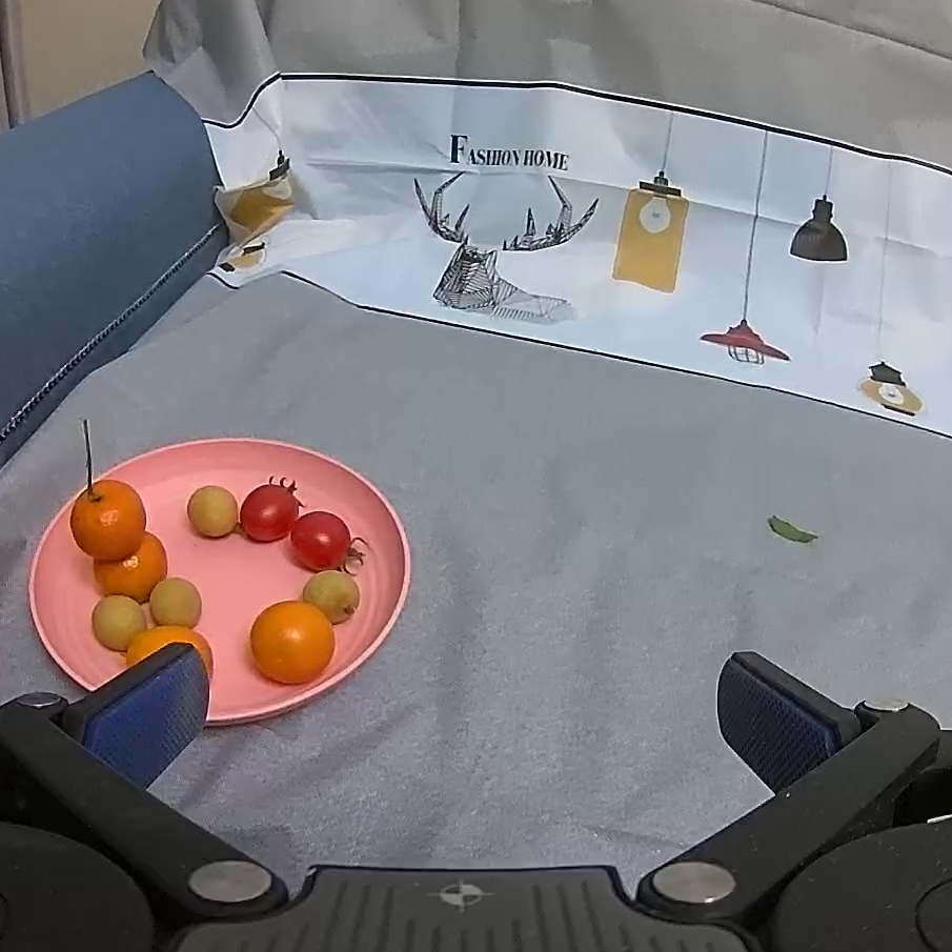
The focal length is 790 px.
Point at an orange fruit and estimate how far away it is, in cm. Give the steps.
Pixel: (292, 640)
Edge pixels: (250, 642), (333, 642)
Size in pixels = 333 - 250 = 83 px
Physical size: about 3.9 cm
Distance from the camera = focal length * physical size / size in pixels = 790 * 3.9 / 83 = 37.1 cm
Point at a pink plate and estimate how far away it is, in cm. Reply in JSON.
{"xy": [240, 579], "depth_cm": 40.8}
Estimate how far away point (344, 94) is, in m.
0.71
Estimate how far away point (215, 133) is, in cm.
67.2
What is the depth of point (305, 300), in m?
0.65
